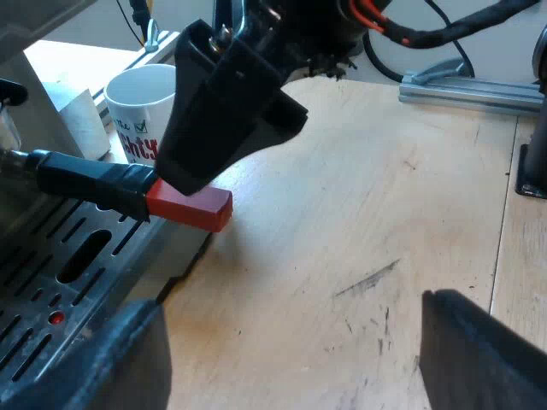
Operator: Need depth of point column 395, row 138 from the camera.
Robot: about 0.572 m
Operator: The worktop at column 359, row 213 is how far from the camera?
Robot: about 0.490 m
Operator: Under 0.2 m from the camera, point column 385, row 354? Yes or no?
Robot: no
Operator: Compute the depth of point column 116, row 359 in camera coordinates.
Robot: about 0.090 m
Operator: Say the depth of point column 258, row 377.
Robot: about 0.376 m
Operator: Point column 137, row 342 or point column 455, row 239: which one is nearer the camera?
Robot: point column 137, row 342
